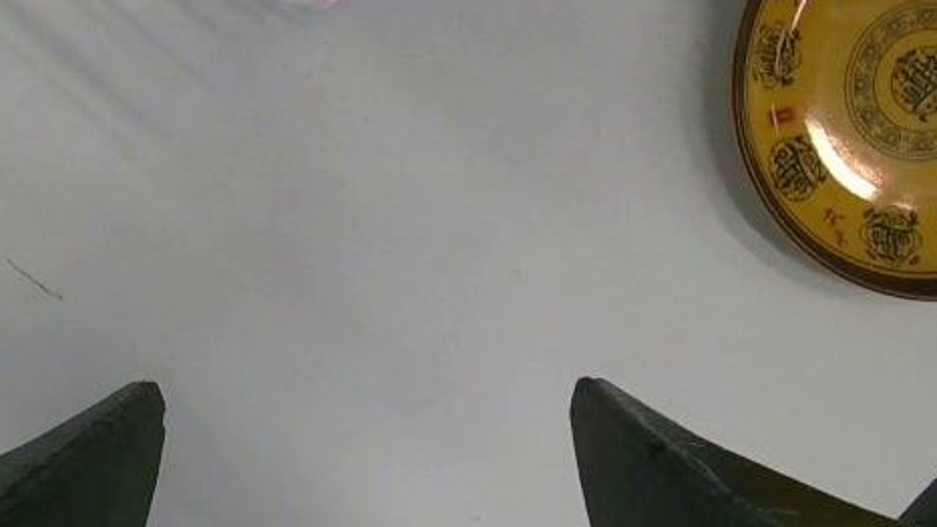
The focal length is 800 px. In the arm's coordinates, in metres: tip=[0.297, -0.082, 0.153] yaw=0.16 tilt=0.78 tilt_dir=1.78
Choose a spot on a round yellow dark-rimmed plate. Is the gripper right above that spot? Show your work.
Round yellow dark-rimmed plate: at (875, 39)
Spot straight below the gripper: (399, 291)
Gap right in the picture ≈ 0.162 m
Gap up in the picture ≈ 0.085 m
Picture right, in the arm's axes = (cos(yaw), sin(yaw)) = (cos(0.16), sin(0.16)) = (0.987, 0.159)
Picture up, in the arm's axes = (-sin(yaw), cos(yaw)) = (-0.159, 0.987)
Move = gap right · picture right + gap up · picture up = 0.162 · (0.987, 0.159) + 0.085 · (-0.159, 0.987) = (0.146, 0.110) m
New position = tip + move = (0.297, -0.082) + (0.146, 0.110) = (0.443, 0.028) m
Distance to move = √(0.146² + 0.110²) = 0.183 m
Lined up (within 0.02 m)? 0.183 ≥ 0.02, so no
